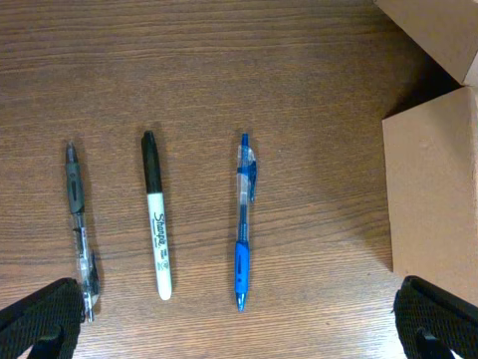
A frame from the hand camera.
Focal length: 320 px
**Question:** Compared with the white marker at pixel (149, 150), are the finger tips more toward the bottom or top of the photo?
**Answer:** bottom

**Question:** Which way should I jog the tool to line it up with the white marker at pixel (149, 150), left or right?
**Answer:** left

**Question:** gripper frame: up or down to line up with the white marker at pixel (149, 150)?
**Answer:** down

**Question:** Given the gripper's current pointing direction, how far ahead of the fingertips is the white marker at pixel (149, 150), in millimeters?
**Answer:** 173 millimeters

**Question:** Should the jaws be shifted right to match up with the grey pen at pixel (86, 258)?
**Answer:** nope

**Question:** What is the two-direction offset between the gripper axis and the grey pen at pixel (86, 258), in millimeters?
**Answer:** 127 millimeters left, 99 millimeters down

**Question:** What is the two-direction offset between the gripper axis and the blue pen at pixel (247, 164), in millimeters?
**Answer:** 3 millimeters right, 32 millimeters down

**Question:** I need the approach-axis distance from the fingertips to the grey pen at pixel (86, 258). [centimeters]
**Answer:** 13.4 centimeters

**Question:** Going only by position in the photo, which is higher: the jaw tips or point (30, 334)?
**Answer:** the jaw tips

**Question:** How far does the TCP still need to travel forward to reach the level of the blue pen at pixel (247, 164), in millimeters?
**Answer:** 173 millimeters

